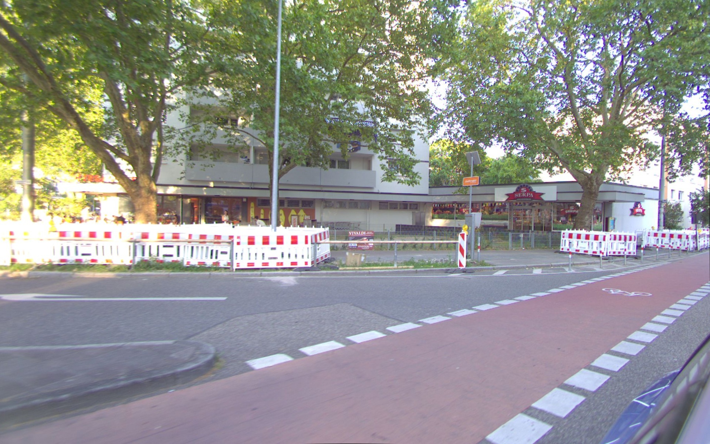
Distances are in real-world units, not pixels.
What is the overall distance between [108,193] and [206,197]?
6.59 metres

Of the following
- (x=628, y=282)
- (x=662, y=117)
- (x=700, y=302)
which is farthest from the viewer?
(x=662, y=117)

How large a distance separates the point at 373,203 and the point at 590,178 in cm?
1598

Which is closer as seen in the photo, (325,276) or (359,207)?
(325,276)

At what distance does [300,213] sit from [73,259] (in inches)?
807

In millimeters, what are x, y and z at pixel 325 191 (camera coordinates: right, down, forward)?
(-1935, -1966, 28933)

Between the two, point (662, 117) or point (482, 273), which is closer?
point (482, 273)

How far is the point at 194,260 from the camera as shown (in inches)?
402

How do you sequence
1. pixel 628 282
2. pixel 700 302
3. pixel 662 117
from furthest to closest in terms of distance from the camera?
pixel 662 117 → pixel 628 282 → pixel 700 302

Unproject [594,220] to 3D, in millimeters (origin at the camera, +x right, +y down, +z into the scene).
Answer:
(17320, 167, 26010)

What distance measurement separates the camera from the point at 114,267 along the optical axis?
9.75 m

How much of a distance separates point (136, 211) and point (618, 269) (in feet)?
62.9

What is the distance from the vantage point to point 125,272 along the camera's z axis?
30.7 ft

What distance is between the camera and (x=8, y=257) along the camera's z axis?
9857mm

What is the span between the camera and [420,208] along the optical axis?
110ft

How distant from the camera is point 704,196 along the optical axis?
153 ft

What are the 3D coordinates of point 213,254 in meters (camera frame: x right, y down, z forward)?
(-5.21, 1.33, 14.04)

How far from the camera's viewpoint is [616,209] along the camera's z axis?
2755 centimetres

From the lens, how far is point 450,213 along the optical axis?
32.8 meters

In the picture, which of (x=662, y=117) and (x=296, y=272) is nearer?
(x=296, y=272)

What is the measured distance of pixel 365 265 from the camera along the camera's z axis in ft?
36.4

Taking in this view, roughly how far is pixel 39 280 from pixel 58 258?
6.49 feet

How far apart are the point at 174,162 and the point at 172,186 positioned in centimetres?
265
